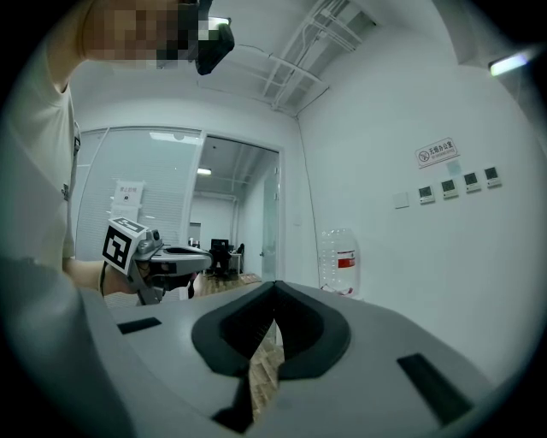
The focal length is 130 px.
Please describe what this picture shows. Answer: The picture shows a wide-angle view over a grey and black gripper in a white-walled indoor room, with a person on the left near a device bearing a black-and-white square marker, a large clear plastic bottle by the wall, and a doorway leading to another room with a chair.
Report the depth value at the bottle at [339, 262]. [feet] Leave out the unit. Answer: 2.3
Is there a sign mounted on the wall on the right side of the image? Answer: Yes, a sign is mounted on the wall on the right side.
